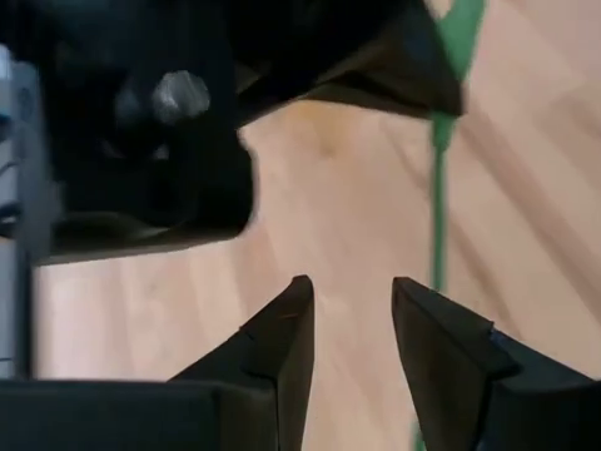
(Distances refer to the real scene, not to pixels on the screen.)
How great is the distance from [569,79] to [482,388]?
30.2 cm

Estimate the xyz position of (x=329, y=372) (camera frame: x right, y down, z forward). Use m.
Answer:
(0.023, 0.112, 0.306)

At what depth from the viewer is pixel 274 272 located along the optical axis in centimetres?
36.2

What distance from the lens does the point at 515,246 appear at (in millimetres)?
266

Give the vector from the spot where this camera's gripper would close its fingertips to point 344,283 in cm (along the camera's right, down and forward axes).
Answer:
(2.0, 2.6, 21.4)

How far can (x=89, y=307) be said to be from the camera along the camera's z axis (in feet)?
1.59

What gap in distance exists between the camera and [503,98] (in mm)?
302

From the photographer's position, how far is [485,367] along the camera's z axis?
62mm

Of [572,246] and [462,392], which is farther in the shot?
[572,246]

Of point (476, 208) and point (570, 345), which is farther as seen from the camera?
point (476, 208)

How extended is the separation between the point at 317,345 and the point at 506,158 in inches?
7.87

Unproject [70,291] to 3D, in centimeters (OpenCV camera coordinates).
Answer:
(-28.4, 8.2, 51.3)

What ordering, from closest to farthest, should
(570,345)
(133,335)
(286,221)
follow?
1. (570,345)
2. (286,221)
3. (133,335)

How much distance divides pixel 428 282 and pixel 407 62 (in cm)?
20.3

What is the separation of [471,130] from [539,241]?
0.327 ft

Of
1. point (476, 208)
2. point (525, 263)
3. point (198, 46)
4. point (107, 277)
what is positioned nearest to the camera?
point (198, 46)

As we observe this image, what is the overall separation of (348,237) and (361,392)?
0.393 feet

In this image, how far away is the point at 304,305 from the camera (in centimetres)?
8.6

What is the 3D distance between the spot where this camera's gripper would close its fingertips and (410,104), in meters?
0.07

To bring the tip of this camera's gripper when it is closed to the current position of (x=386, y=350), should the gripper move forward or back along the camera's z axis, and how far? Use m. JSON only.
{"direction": "forward", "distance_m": 0.181}

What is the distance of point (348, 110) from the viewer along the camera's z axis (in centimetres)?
37.6

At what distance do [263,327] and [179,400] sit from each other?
0.133ft

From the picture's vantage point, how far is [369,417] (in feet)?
0.92

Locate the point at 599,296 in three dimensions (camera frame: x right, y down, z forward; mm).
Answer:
(179, 42, 232)

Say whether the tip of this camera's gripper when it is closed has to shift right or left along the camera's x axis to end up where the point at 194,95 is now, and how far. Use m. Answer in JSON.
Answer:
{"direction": "left", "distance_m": 0.032}

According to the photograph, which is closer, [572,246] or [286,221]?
[572,246]

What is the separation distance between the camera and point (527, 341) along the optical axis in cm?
24.4
